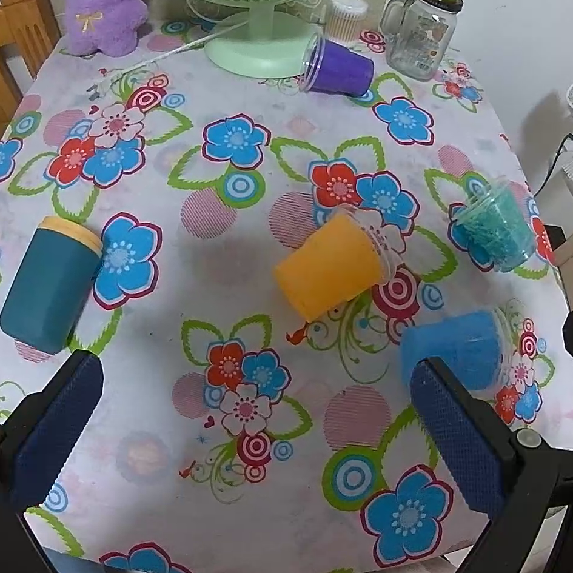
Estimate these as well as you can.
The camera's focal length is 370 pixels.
**Across the image, toward the dark teal canister at <48, 288>, which way does the orange cup at <325, 273> need to go? Left or right?
a: left
b: right**
a

**Which way in the image, up or down, should the robot move the dark teal canister at <48, 288> to put it at the purple cup at <338, 67>?
a: up
b: down**
a

**For the purple cup at <338, 67>, the stationary target, which direction must the teal glitter cup at <495, 227> be moved horizontally in the image?
a: right
b: left**
b

**From the purple cup at <338, 67>, is the teal glitter cup at <495, 227> down or up in the frame?
a: up
b: down**
b

